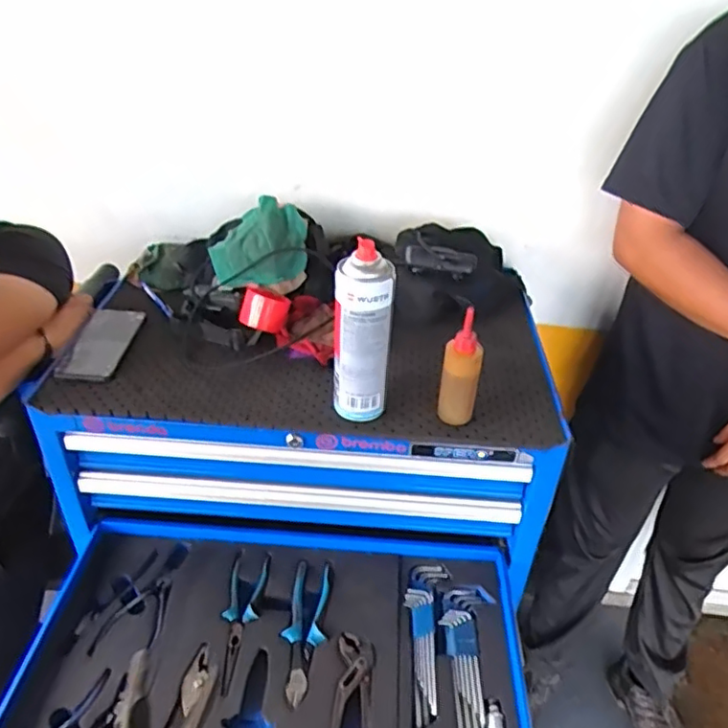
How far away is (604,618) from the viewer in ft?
5.22

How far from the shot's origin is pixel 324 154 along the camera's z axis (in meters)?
1.06

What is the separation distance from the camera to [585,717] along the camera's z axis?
1.42 m

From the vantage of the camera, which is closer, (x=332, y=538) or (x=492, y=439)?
(x=492, y=439)

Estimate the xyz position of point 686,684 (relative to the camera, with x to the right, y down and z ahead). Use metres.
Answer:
(0.762, 0.758, 1.449)

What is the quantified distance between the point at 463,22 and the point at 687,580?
44.81 inches

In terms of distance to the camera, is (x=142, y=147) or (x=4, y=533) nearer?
(x=142, y=147)

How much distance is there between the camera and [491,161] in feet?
3.53

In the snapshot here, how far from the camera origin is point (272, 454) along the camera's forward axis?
77.6 centimetres

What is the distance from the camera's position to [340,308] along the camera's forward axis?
680mm

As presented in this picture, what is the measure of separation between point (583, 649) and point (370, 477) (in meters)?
1.10

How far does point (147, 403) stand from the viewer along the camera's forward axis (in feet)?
2.49

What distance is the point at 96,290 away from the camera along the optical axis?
1055 mm

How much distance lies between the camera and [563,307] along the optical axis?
3.960 ft

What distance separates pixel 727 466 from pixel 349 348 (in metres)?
0.68

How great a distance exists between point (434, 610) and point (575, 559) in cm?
52.2

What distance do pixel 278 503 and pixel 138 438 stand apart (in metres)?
0.21

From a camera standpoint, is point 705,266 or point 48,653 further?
point 705,266

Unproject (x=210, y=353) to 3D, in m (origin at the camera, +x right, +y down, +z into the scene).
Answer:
(-0.211, -0.014, 0.839)

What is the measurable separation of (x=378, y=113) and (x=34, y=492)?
85.8 cm

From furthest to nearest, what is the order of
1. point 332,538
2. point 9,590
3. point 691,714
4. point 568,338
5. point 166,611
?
point 691,714, point 568,338, point 9,590, point 332,538, point 166,611

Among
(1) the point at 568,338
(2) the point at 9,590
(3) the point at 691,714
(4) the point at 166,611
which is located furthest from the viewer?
(3) the point at 691,714

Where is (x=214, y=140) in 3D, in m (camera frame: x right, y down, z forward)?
(-0.217, -0.324, 0.888)
